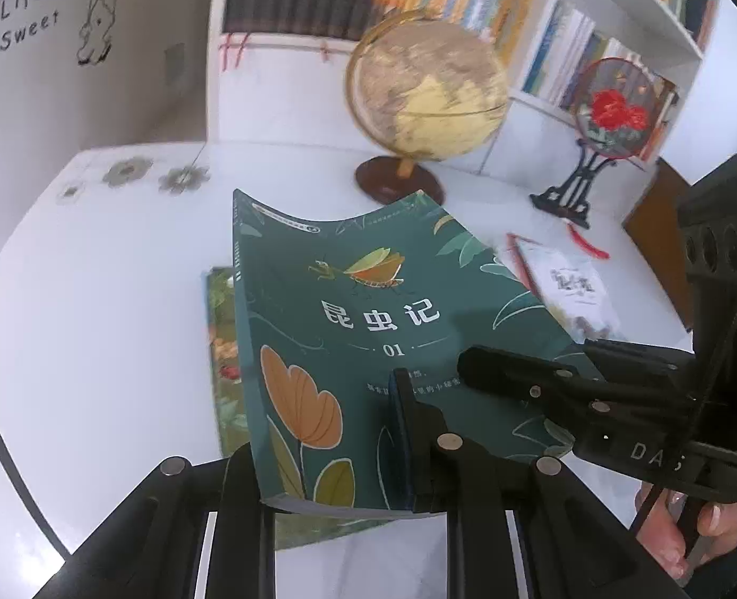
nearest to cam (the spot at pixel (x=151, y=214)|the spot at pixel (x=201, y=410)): the spot at pixel (x=201, y=410)
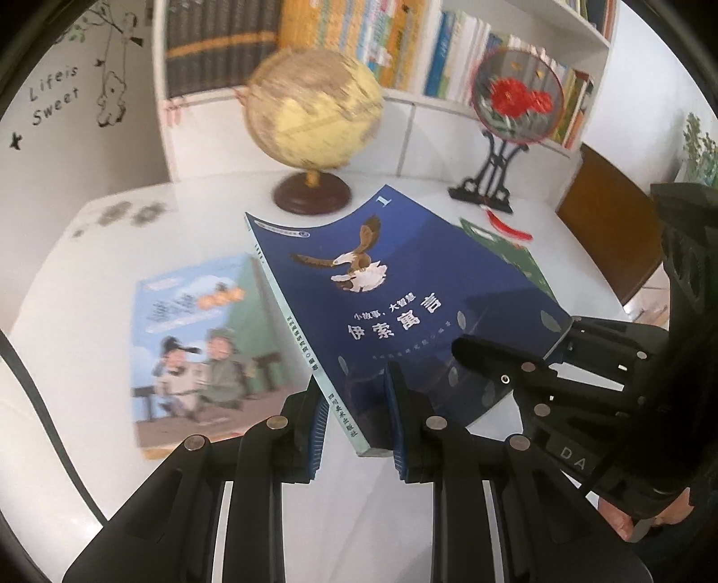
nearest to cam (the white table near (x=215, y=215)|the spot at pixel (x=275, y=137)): the spot at pixel (x=275, y=137)
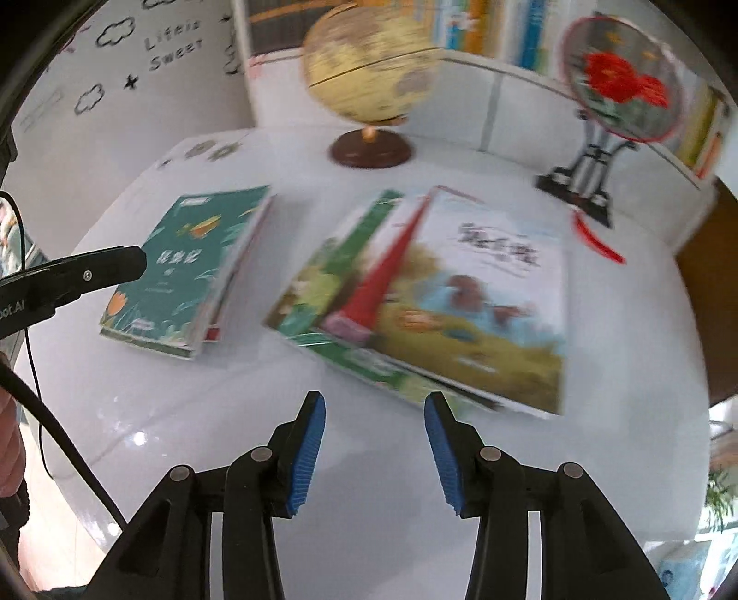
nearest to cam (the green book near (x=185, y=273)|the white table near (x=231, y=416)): the white table
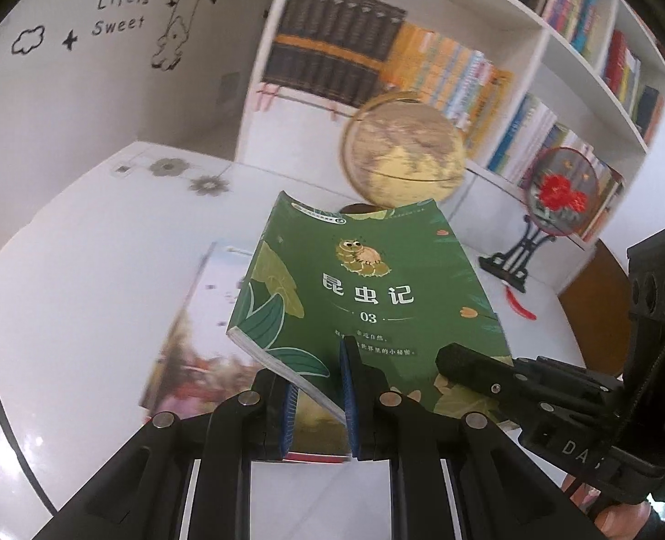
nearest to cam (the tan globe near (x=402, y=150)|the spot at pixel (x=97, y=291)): the spot at pixel (x=97, y=291)
